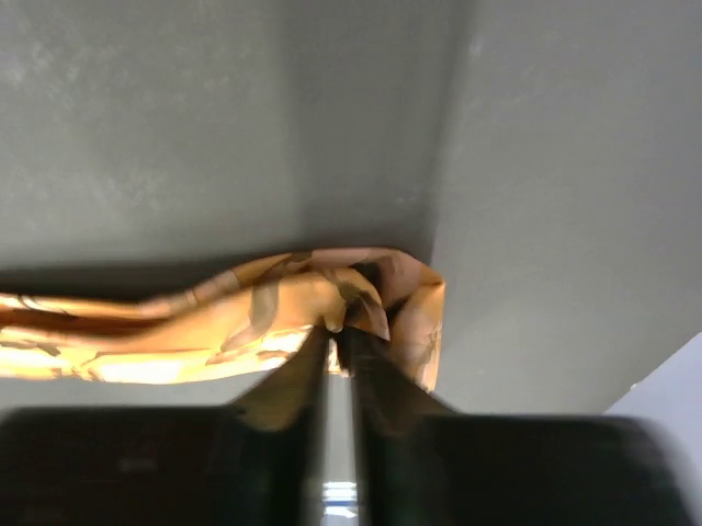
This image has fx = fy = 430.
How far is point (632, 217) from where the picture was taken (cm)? 11.2cm, roughly.
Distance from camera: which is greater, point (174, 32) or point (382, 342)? It's point (382, 342).
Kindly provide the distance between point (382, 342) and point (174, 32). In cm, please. Straight line: 8.8cm.
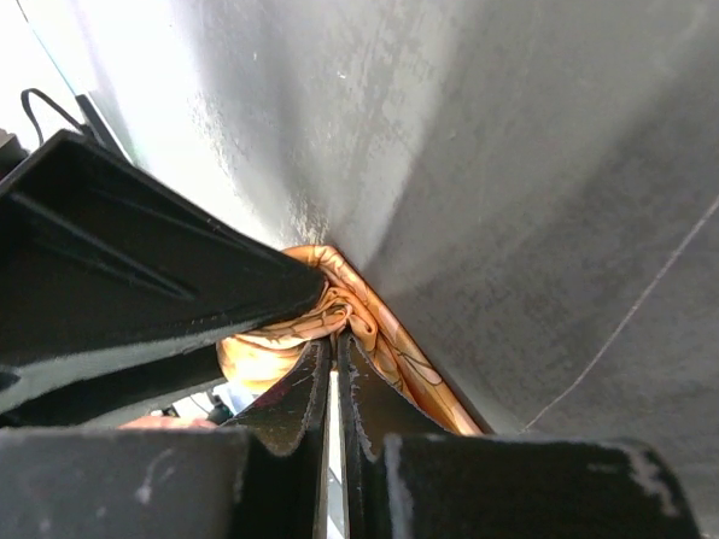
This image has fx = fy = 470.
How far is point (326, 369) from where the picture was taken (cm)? 11.0cm, roughly.
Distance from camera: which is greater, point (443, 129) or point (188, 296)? It's point (188, 296).
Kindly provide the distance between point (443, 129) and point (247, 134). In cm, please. Straight line: 9.2cm.
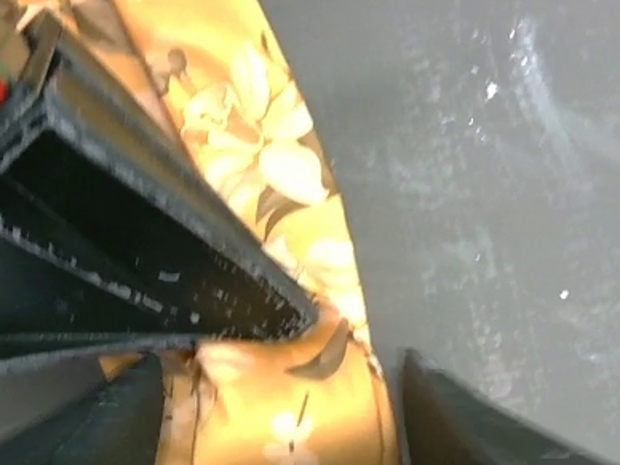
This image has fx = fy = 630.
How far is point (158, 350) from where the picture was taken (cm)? 13.7cm, roughly.
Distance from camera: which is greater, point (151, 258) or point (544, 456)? It's point (151, 258).
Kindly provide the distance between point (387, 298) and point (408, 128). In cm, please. Straight line: 4.4cm.
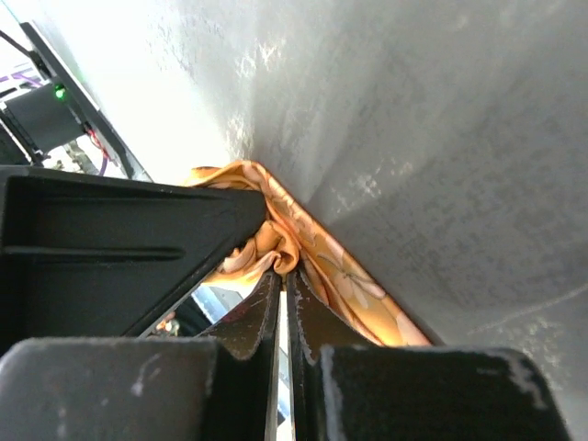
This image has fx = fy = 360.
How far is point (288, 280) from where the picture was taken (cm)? 12.4cm, roughly.
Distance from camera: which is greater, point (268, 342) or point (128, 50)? It's point (128, 50).
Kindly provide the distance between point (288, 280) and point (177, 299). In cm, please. Straight line: 3.7cm.
